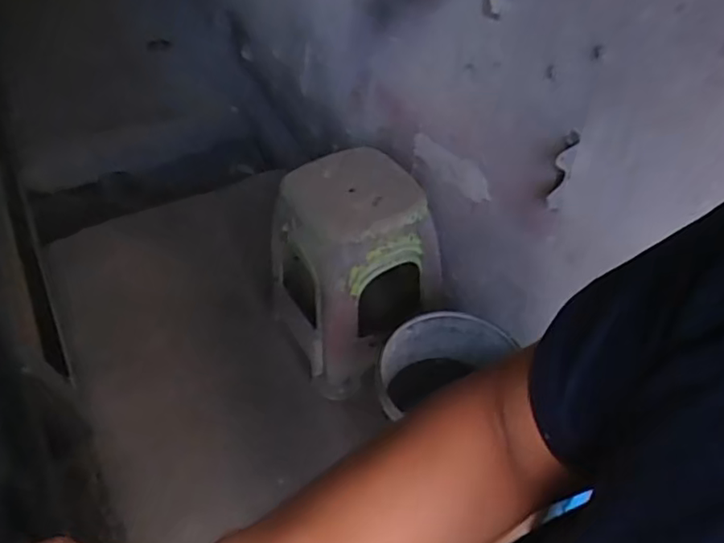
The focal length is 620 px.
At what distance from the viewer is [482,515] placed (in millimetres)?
388

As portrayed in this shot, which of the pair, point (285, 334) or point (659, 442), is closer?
point (659, 442)

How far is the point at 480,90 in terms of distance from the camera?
1544mm

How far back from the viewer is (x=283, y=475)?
1.561m

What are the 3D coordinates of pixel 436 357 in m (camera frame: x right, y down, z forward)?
(0.187, 0.215, 1.547)

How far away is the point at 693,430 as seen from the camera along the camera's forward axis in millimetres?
241

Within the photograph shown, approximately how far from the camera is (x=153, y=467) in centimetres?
158.3

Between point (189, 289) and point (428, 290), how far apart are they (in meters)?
0.734

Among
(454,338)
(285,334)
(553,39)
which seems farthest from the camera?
(285,334)

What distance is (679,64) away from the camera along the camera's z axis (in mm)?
951

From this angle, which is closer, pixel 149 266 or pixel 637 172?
pixel 637 172

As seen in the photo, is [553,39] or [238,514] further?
[238,514]

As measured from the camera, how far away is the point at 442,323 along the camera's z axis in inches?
56.88

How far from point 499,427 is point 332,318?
1.172m

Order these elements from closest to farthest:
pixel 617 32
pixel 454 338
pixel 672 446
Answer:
pixel 672 446, pixel 617 32, pixel 454 338

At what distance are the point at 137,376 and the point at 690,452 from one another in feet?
5.439

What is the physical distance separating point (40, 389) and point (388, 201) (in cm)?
86.1

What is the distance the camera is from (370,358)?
162.1 centimetres

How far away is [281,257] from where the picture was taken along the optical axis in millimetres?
1847

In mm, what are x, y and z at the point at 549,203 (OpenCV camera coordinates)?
(388, -141, 1277)

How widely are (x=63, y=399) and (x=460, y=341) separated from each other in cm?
86.1

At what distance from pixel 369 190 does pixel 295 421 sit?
25.63 inches

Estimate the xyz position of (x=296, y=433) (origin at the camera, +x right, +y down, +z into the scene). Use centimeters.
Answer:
(-17.5, 43.3, 164.8)
